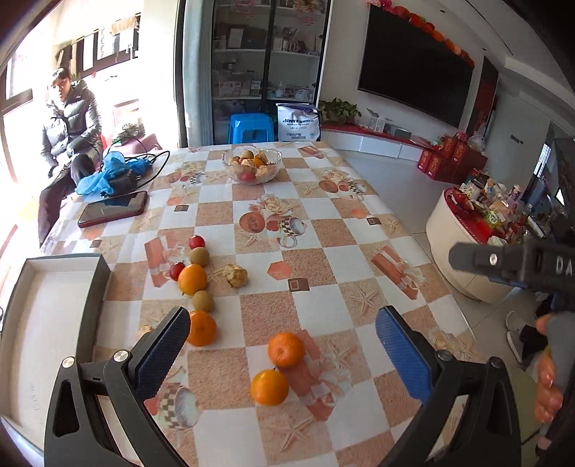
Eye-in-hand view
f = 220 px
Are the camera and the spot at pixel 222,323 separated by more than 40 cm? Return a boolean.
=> false
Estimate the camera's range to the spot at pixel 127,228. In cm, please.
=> 31.6 cm
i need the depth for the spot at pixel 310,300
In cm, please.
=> 26.2 cm
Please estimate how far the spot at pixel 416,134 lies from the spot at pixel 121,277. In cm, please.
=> 312.6 cm
